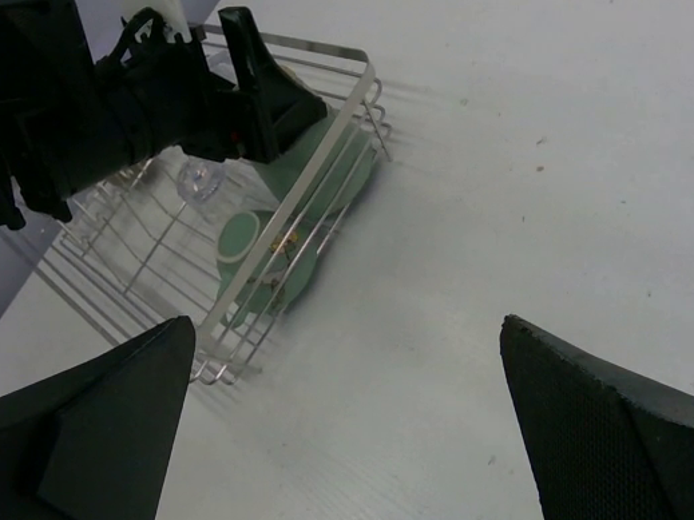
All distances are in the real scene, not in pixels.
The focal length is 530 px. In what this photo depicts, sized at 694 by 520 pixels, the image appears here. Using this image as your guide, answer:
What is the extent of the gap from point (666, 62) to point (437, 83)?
0.632 feet

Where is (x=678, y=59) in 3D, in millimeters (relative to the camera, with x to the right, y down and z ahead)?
(262, -159, 409)

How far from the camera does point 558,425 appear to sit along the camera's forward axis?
10.7cm

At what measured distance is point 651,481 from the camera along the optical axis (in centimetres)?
7.4

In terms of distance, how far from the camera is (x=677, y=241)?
1.176 feet

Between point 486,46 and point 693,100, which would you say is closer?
point 693,100

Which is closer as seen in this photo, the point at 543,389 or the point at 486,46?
the point at 543,389

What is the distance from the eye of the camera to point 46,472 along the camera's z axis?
0.08m

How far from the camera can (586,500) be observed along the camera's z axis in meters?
0.10

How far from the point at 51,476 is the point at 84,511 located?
0.01 m

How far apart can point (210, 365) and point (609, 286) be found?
1.141 ft

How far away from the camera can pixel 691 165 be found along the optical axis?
37.3 centimetres

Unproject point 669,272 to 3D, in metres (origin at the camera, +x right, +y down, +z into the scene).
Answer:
(0.219, 0.008, 0.354)

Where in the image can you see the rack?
[352,86]

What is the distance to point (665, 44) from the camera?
419 mm

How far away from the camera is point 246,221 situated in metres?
0.44

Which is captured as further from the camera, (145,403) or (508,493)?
(508,493)

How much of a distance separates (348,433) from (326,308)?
0.11 meters
